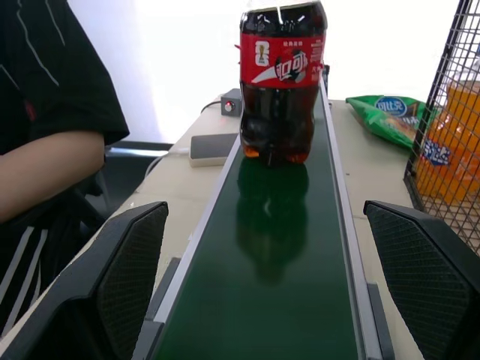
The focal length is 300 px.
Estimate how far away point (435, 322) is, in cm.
6.7
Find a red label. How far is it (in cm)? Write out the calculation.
Pixel: (280, 63)
Edge pixels: (240, 60), (321, 62)
Span in pixels = √((321 − 240)² + (62 − 60)²) = 81 px
Real span ≈ 5.9 cm
Depth = focal length × real span / span in pixels = 300 × 5.9 / 81 = 21.9 cm
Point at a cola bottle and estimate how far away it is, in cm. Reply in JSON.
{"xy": [282, 33], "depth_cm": 19.4}
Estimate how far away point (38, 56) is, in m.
0.458
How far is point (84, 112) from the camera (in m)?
0.476
